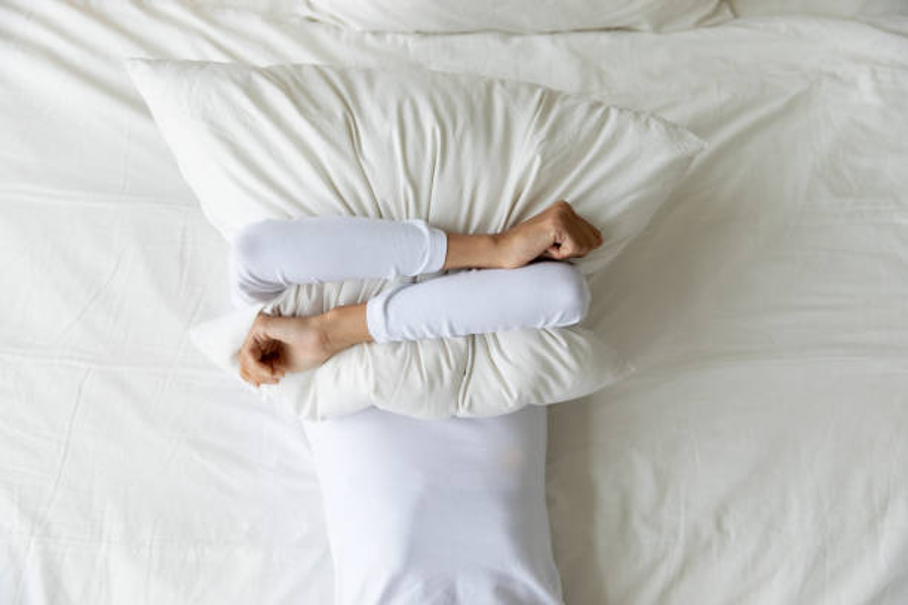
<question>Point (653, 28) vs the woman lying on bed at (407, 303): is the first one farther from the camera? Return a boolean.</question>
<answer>True</answer>
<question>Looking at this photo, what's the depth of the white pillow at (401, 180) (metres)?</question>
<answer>1.13 m.</answer>
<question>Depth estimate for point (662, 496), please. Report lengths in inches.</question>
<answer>47 in.</answer>
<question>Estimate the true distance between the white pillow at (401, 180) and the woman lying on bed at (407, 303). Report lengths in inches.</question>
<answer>6 in.</answer>
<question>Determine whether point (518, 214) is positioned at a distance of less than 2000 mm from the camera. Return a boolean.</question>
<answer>True</answer>
